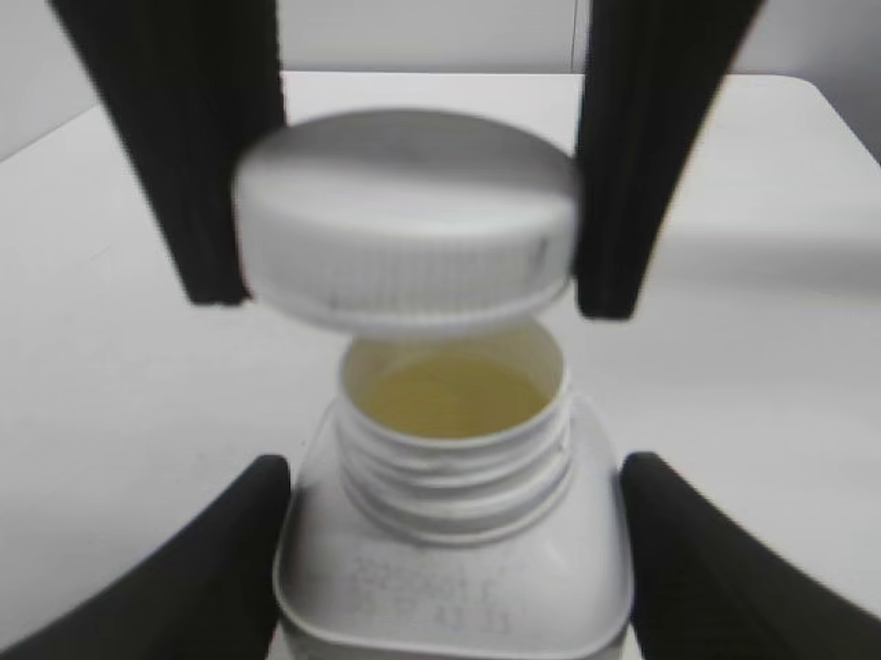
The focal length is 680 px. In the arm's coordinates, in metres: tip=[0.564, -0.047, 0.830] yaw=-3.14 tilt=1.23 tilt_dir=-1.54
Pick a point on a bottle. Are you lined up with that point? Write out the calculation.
Bottle: pixel (454, 528)
Where the gripper would land if it went straight down: (456, 507)
Gap right in the picture ≈ 0.001 m
Gap up in the picture ≈ -0.018 m
Picture right, in the arm's axes = (cos(yaw), sin(yaw)) = (cos(-3.14), sin(-3.14)) = (-1.000, -0.002)
Picture up, in the arm's axes = (-sin(yaw), cos(yaw)) = (0.002, -1.000)
Move = gap right * picture right + gap up * picture up = 0.001 * (-1.000, -0.002) + (-0.018) * (0.002, -1.000) = (-0.001, 0.018) m
New position = tip + move = (0.564, -0.047) + (-0.001, 0.018) = (0.563, -0.029) m
Length of the move = sqrt((-0.001)^2 + 0.018^2) = 0.018 m
Lined up (within 0.02 m)? 0.018 < 0.02, so yes
